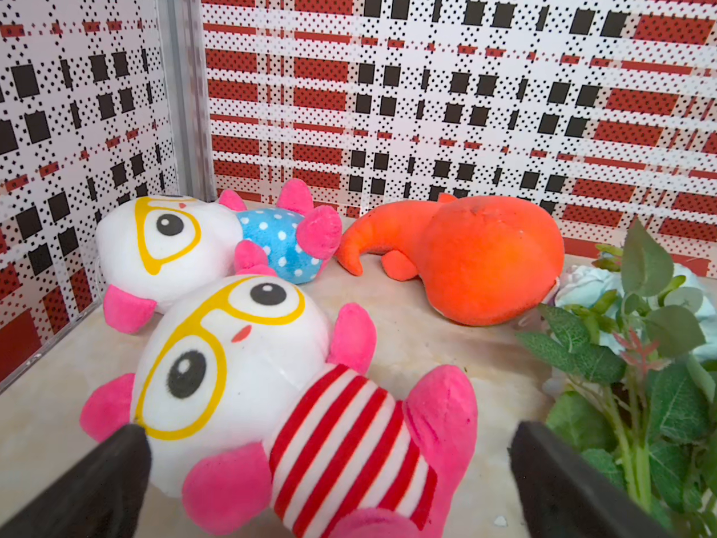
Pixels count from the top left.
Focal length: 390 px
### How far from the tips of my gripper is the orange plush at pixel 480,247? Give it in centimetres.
25.2 centimetres

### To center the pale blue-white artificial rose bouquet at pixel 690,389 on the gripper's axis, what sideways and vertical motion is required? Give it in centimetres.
right: 19.9 centimetres / down: 8.4 centimetres

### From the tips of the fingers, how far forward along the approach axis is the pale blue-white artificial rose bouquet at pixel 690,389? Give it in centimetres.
8.8 centimetres

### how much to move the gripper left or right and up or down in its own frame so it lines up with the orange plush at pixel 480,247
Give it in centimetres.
right: 12.3 centimetres / down: 6.8 centimetres

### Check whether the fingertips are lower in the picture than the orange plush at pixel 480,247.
yes

